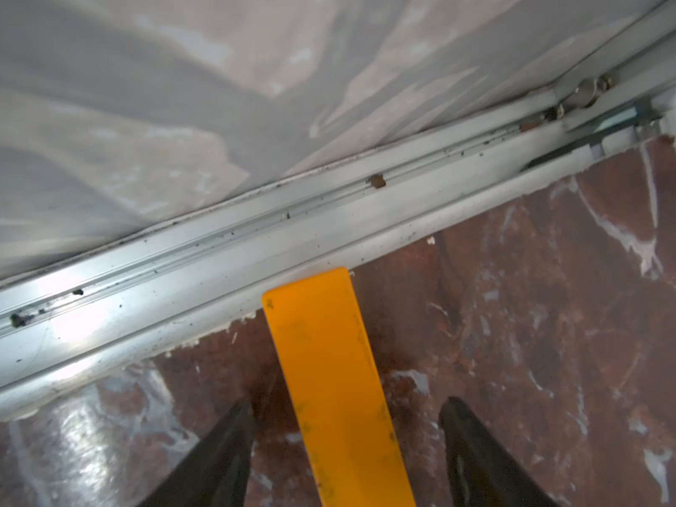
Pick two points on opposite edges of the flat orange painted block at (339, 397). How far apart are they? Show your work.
Actual size ≈ 2.8 cm
Edges: (294, 411), (381, 385)
Size in the image = √((381 - 294)² + (411 - 385)²) = 91 px
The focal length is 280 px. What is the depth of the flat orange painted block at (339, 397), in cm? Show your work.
Depth = focal length × actual size / size in the image = 280 × 2.8 / 91 = 8.6 cm
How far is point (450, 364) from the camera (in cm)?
11.1
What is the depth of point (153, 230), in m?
0.137
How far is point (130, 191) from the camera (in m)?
0.102
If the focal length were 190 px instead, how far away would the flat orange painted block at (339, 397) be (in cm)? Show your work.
Depth = focal length × actual size / size in the image = 190 × 2.8 / 91 = 5.8 cm
